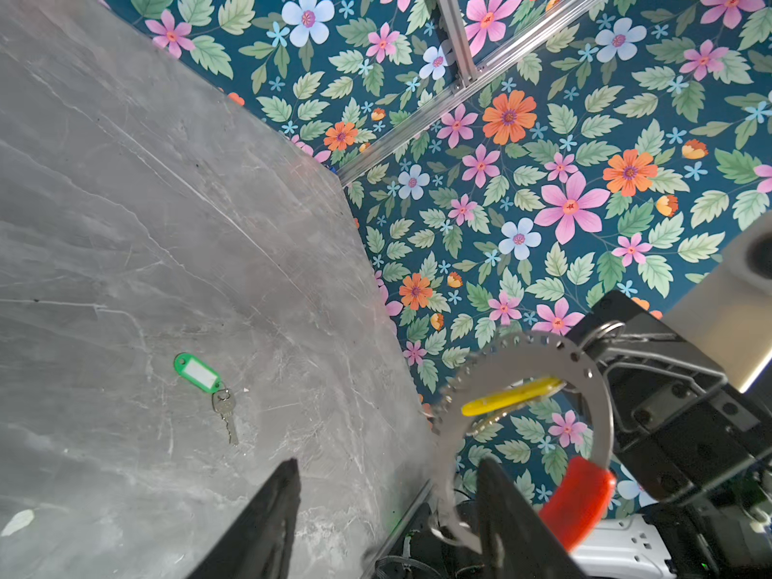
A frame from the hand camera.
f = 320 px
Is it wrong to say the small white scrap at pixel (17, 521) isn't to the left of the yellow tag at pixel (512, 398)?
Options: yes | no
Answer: yes
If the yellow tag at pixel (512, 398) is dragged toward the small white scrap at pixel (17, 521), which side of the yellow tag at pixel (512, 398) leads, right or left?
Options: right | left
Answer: left
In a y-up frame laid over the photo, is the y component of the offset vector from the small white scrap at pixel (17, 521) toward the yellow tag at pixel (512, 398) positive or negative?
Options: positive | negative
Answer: positive
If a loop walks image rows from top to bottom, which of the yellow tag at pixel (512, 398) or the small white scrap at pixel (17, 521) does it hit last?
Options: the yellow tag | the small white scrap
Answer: the small white scrap
